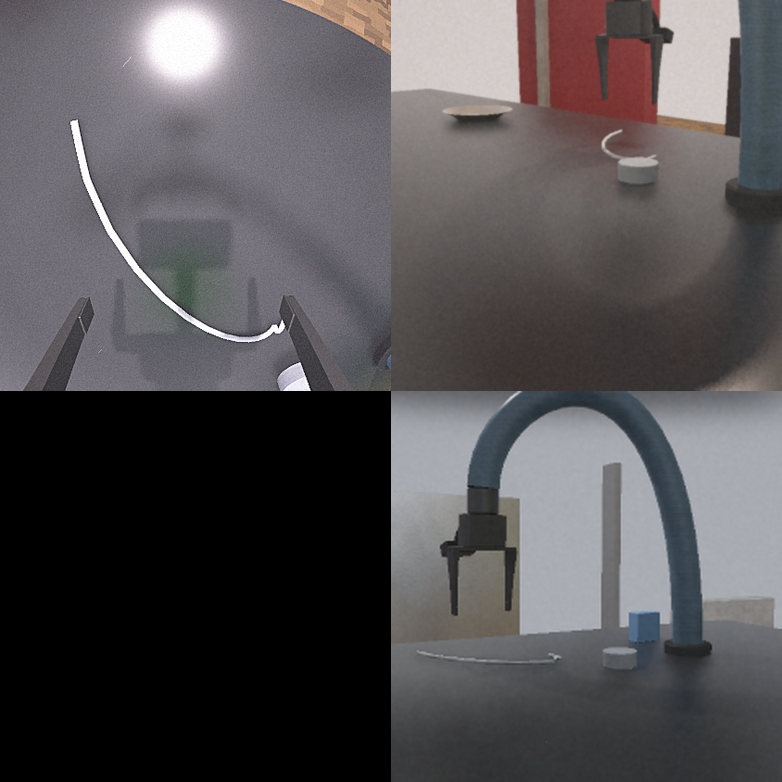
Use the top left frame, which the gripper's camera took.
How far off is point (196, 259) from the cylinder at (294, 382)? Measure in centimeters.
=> 21cm
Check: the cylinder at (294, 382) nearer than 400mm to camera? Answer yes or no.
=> yes
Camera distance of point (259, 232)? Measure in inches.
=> 8in
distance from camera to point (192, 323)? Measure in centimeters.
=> 21cm
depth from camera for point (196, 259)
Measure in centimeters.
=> 20cm
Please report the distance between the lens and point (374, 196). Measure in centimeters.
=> 19cm
